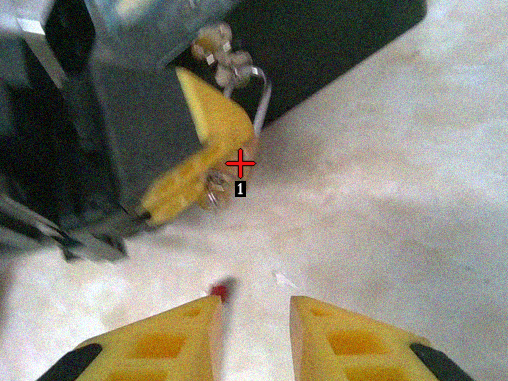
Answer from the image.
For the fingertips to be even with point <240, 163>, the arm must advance 6.4 centimeters.
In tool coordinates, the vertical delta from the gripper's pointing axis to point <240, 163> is 2.4 centimeters up.
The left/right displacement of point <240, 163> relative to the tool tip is 0.7 centimeters left.
